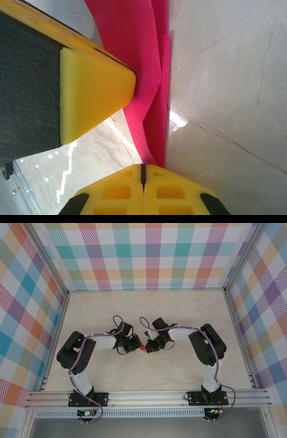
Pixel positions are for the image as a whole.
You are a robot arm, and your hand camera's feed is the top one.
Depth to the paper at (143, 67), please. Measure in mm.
81 mm
